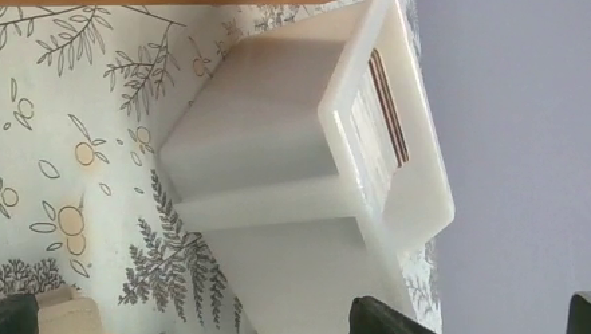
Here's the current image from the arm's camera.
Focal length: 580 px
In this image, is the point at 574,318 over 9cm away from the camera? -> yes
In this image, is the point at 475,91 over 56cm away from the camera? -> yes
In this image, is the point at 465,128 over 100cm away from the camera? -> no
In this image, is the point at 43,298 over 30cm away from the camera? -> no
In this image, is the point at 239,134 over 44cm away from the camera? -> no
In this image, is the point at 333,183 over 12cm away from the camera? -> yes
